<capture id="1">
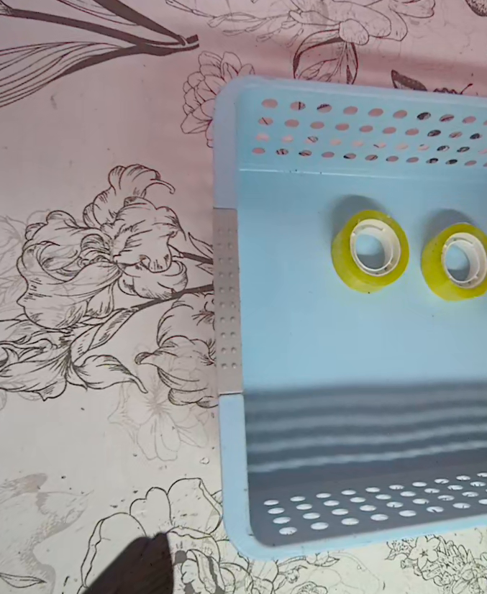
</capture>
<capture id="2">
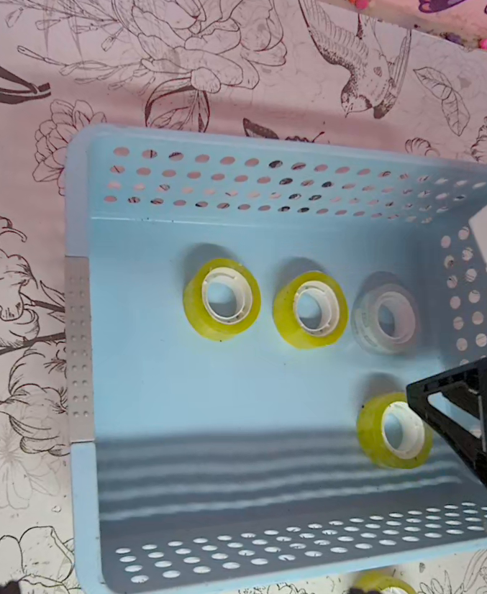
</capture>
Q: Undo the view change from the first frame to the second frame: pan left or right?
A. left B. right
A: A. left
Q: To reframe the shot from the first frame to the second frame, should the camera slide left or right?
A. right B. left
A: A. right
